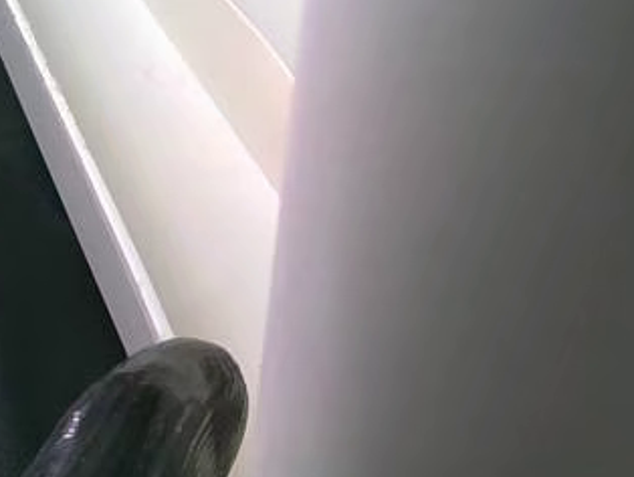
Is the surface at [465, 146] farther from the camera than the surface at [128, 409], or is it the other way around?

The surface at [128, 409].

Between the surface at [158, 358] and the surface at [570, 122], what's closest to the camera?

The surface at [570, 122].

camera to the surface at [41, 473] distance pls

Around 6.2 centimetres.

Let me know the depth of the surface at [429, 380].

Around 5.4 centimetres.

What is the depth value of the surface at [156, 467]?

Around 6.5 centimetres.

